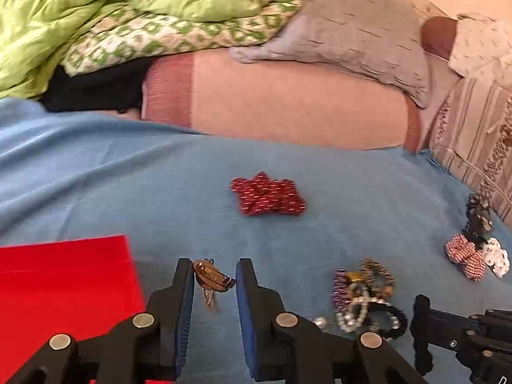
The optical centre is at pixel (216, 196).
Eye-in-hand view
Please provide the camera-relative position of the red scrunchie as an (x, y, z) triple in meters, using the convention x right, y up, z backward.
(0.069, 0.001, -0.354)

